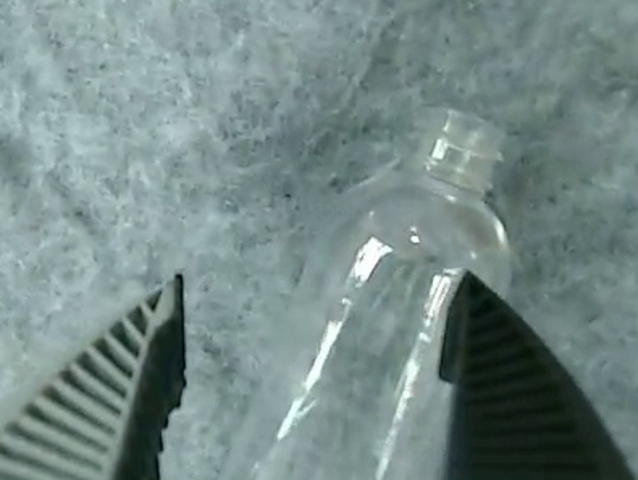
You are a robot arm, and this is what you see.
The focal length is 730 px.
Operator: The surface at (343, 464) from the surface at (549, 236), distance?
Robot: approximately 7.0 cm
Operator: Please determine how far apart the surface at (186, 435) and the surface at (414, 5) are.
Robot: approximately 11.2 cm
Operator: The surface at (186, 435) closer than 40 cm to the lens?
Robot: yes
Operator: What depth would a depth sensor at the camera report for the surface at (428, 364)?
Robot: approximately 17.1 cm
